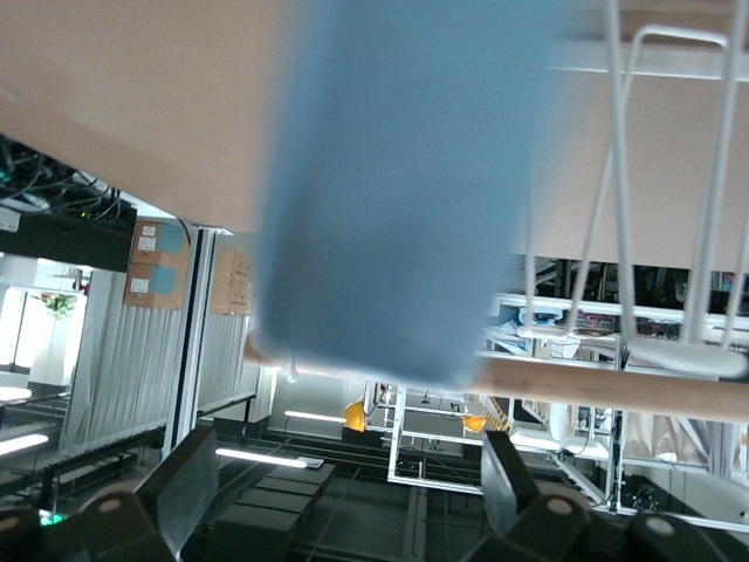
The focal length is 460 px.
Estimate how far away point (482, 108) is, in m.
0.13
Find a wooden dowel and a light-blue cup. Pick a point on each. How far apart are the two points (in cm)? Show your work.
Wooden dowel: pixel (610, 389), depth ~ 15.3 cm
Light-blue cup: pixel (405, 187), depth ~ 12.9 cm
Difference across the image ~ 9.5 cm
Depth difference = 15.3 - 12.9 = 2.4 cm
Straight-line distance = sqrt(difference across the image**2 + depth difference**2) = sqrt(9.5**2 + 2.4**2) = 9.8 cm
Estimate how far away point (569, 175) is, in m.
0.42
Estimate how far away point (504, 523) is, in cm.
12.0
